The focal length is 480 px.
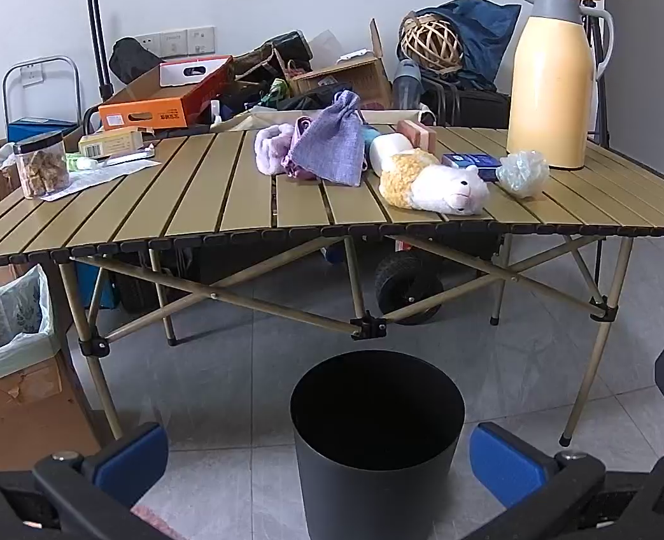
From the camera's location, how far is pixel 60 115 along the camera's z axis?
134.8 centimetres

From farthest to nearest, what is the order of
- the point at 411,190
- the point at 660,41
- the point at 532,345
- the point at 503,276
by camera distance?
the point at 660,41 > the point at 532,345 > the point at 503,276 > the point at 411,190

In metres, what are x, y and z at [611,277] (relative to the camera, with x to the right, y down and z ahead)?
(0.941, 0.007, 1.404)

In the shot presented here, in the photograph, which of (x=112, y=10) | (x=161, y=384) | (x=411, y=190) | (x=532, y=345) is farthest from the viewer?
(x=112, y=10)

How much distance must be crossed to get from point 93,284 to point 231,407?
613 mm

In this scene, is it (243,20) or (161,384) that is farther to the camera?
(243,20)

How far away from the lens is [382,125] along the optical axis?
3.206ft

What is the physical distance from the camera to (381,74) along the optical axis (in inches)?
43.37

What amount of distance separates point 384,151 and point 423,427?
0.397m

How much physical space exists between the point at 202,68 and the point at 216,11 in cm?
27.4

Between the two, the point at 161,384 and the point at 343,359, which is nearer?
the point at 343,359

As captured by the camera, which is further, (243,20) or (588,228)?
(243,20)

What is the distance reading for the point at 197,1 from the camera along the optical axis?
1287 millimetres

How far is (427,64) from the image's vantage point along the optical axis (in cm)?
131.3

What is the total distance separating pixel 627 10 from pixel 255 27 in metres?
2.322

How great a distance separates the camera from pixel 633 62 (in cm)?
225.3

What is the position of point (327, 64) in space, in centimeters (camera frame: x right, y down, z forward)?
(-1.1, -61.1, 132.1)

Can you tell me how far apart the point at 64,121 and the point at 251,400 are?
110.6 cm

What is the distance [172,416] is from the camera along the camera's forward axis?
0.913 m

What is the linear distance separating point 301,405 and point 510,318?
0.802 meters

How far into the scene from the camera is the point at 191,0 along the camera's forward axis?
1.283m

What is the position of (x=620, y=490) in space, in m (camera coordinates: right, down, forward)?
(0.062, 0.046, 0.080)

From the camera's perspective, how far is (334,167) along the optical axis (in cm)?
60.4
